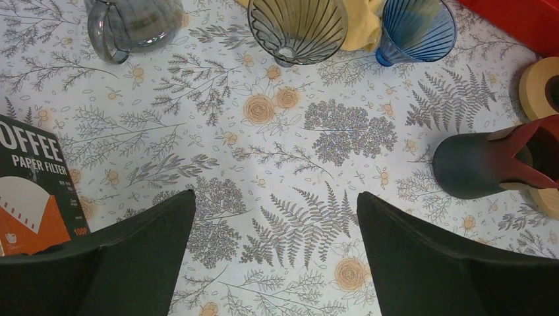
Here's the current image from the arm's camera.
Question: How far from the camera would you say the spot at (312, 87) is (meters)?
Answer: about 0.381 m

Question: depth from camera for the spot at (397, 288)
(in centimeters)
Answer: about 10.1 cm

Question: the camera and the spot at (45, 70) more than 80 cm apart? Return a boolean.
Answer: false

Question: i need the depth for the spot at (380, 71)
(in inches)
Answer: about 15.7 in

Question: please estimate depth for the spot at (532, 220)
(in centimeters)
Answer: about 40.0 cm

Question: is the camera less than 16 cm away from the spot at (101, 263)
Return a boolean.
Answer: true

